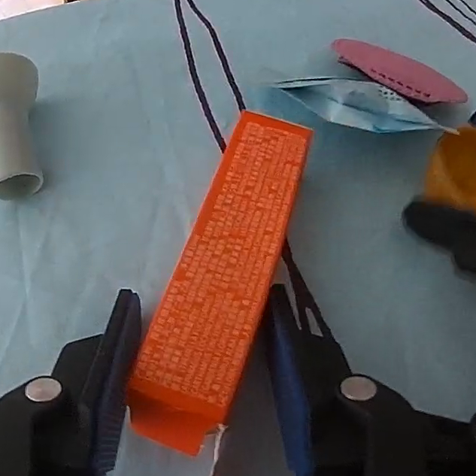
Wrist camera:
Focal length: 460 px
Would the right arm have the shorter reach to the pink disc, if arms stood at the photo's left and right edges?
yes
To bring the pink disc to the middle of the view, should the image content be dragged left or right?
left
